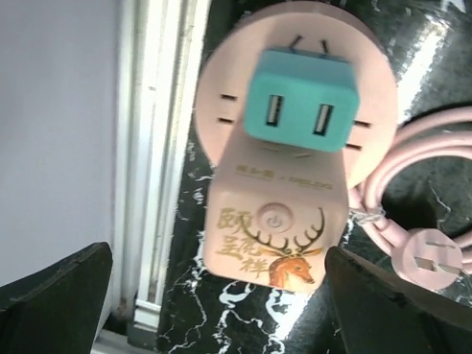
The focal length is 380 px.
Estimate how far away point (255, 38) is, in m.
0.167
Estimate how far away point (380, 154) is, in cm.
18.7
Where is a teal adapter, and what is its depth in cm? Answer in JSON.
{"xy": [302, 101], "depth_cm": 13.5}
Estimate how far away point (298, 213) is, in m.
0.146
